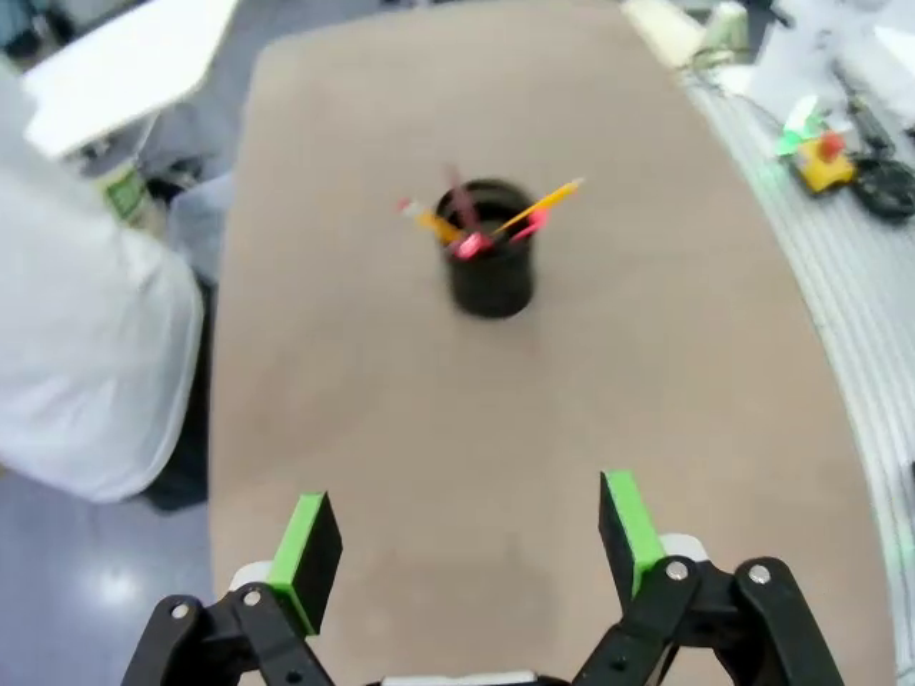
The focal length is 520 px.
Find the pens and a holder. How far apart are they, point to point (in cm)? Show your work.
Pens: at (469, 247), depth ≈ 37.3 cm
Holder: at (491, 270), depth ≈ 39.9 cm
Gap in the image plane ≈ 2.1 cm
Depth gap = 39.9 - 37.3 = 2.6 cm
Straight-line distance = sqrt(gap in the image plane^2 + depth gap^2) = sqrt(2.1^2 + 2.6^2) = 3.3 cm
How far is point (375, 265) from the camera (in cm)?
50.8
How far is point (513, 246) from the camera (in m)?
0.382
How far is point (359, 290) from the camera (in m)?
0.498
